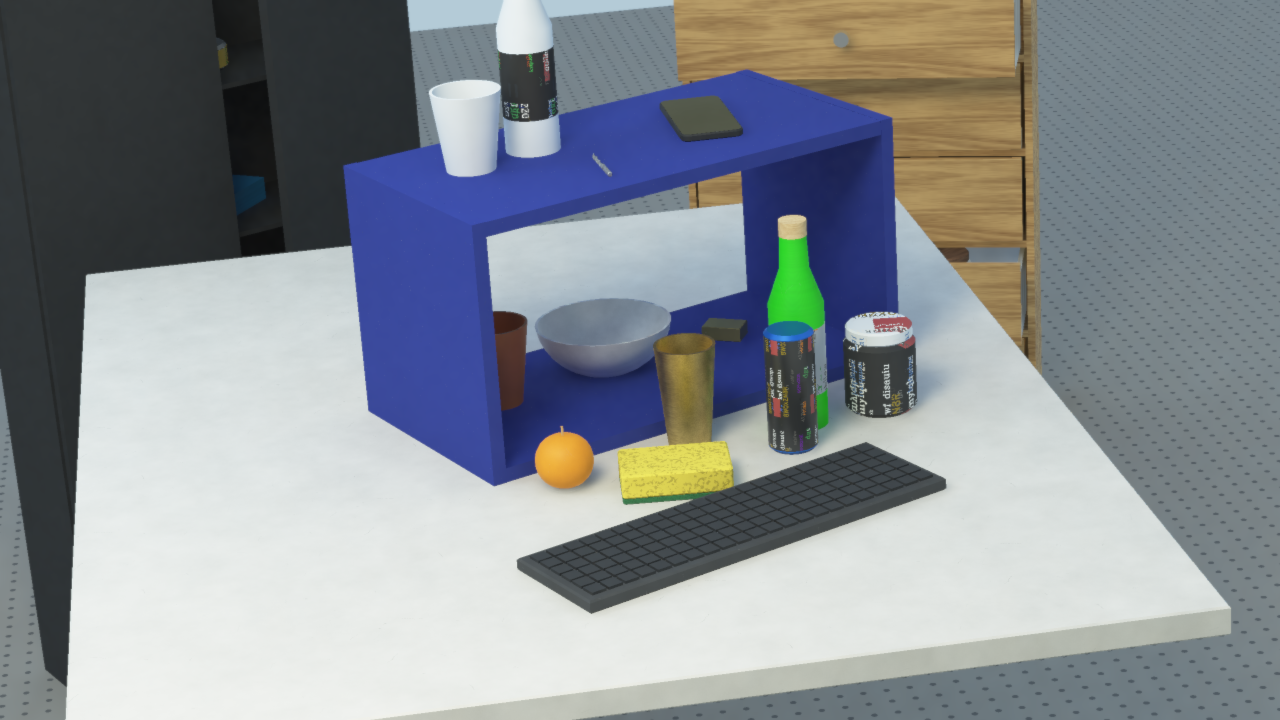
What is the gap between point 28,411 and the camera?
4.060m

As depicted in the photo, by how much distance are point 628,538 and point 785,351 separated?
297 millimetres

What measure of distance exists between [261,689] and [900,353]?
84.5 centimetres

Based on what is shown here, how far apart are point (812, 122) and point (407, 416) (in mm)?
549

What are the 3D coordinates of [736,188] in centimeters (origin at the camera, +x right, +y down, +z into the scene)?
(15.9, -28.3, 484.2)

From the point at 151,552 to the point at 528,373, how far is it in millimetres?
543

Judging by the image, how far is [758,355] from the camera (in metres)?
3.330

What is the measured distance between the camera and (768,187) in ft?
11.289

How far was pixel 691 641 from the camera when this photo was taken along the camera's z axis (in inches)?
106.40

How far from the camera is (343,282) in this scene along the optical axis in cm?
370.1

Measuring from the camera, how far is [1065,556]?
282.3 cm

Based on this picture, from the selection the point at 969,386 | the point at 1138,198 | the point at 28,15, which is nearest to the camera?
the point at 969,386

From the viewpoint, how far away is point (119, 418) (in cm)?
331.2

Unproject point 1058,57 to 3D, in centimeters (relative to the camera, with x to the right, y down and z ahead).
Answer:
(99.8, -72.2, 701.0)

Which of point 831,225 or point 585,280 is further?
point 585,280

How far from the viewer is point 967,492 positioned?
2978 millimetres

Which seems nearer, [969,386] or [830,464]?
[830,464]

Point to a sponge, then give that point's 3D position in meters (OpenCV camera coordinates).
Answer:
[674, 472], at (0.035, 0.115, 2.993)
